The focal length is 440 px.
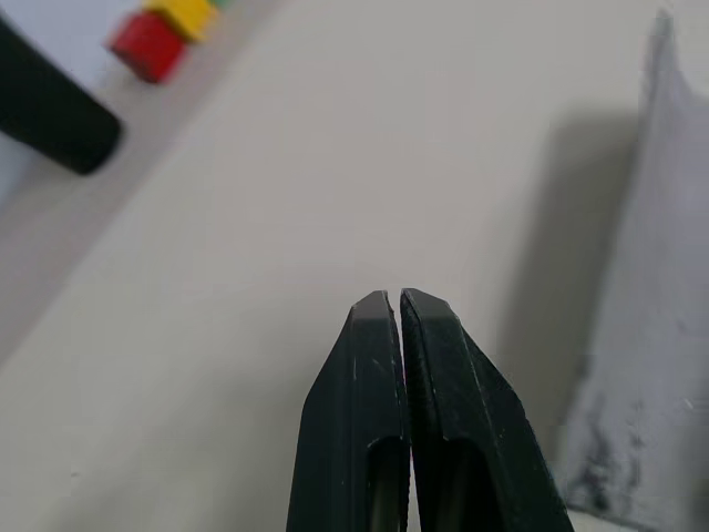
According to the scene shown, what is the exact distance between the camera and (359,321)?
78mm

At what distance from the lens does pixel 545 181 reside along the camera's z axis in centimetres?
18.9

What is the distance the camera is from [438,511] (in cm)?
6.6

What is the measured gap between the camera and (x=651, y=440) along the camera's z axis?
133 millimetres

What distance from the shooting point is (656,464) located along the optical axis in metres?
0.130

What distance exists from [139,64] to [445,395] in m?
0.454

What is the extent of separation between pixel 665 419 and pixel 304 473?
0.426 feet

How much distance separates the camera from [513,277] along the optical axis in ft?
0.576

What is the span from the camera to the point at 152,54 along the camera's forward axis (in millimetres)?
395

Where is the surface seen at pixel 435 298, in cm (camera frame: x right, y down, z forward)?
(1.6, 0.6, 8.7)

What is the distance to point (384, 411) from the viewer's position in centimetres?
6.1

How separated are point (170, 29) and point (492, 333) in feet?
1.313

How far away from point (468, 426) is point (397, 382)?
0.039ft

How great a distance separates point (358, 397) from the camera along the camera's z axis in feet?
0.207

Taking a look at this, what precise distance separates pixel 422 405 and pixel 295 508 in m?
0.023

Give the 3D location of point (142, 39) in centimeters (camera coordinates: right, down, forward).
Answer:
(-19.0, -20.3, 38.4)

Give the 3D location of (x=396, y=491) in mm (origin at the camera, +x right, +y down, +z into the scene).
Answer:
(6, 32, 62)

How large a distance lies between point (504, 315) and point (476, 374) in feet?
0.351
